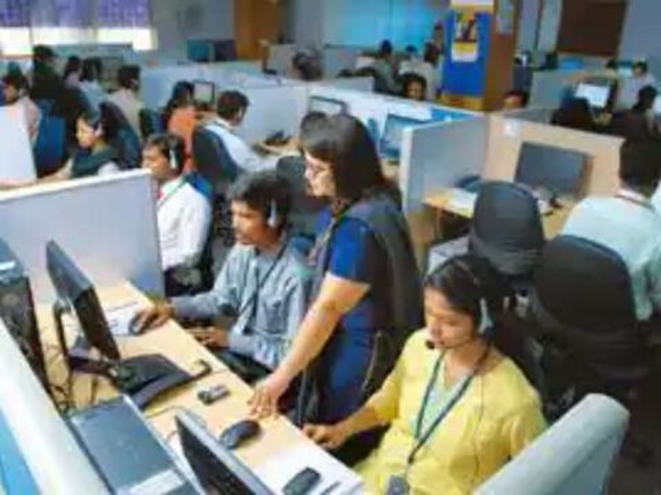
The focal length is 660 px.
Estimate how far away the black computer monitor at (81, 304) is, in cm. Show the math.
Endpoints: (45, 253), (120, 356)
Real size ≈ 31.7 cm
Size in the image = √((120 − 45)² + (356 − 253)²) = 127 px
Depth = focal length × real size ÷ size in the image = 660 × 31.7 ÷ 127 = 164.7 cm
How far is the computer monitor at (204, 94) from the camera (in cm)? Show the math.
Endpoints: (204, 80), (204, 104)
Real size ≈ 21.1 cm
Size in the image = 104 − 80 = 24 px
Depth = focal length × real size ÷ size in the image = 660 × 21.1 ÷ 24 = 580.3 cm
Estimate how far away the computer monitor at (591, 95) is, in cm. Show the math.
Endpoints: (574, 95), (610, 95)
Real size ≈ 33.5 cm
Size in the image = 610 − 574 = 36 px
Depth = focal length × real size ÷ size in the image = 660 × 33.5 ÷ 36 = 614.2 cm
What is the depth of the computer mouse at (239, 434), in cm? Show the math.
Endpoints: (222, 444), (258, 422)
Real size ≈ 10.0 cm
Size in the image = √((258 − 222)² + (444 − 422)²) = 42 px
Depth = focal length × real size ÷ size in the image = 660 × 10.0 ÷ 42 = 157.1 cm
